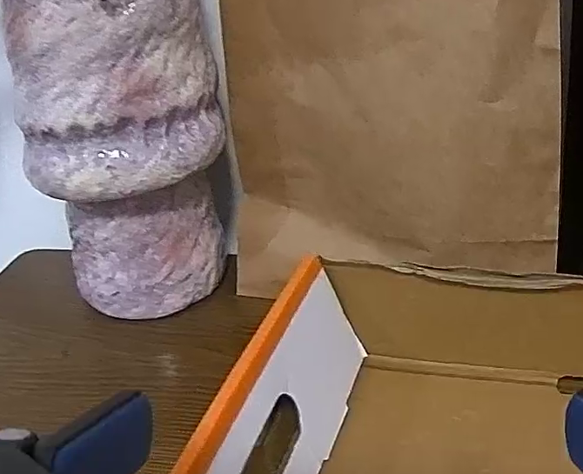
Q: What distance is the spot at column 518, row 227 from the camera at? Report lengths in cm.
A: approx. 36.6 cm
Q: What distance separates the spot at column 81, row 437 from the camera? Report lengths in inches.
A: approx. 4.3 in
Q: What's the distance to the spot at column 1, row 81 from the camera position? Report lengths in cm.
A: approx. 50.0 cm
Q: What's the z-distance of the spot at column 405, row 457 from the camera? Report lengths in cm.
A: approx. 29.8 cm
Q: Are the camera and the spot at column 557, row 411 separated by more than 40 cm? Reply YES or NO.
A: NO
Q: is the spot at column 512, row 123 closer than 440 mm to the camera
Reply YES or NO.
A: YES
